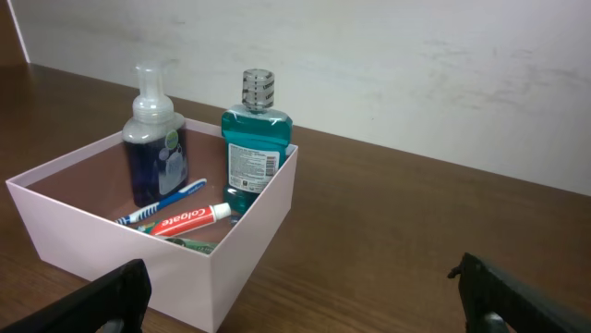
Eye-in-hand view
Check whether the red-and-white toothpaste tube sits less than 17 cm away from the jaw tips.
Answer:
Nope.
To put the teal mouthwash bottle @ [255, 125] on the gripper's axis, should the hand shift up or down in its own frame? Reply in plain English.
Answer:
In the tool frame, the vertical direction toward the teal mouthwash bottle @ [255, 125] is down.
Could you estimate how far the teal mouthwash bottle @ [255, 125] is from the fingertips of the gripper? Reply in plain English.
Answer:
The teal mouthwash bottle @ [255, 125] lies roughly 23.7 cm from the fingertips.
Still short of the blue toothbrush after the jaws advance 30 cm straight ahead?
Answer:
Nope.
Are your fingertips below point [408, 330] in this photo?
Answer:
Nope.
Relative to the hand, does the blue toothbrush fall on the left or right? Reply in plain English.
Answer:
In the photo, the blue toothbrush is found to the left of the gripper.
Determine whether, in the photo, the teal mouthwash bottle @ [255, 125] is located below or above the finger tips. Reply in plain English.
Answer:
The teal mouthwash bottle @ [255, 125] appears above the finger tips in the photo.
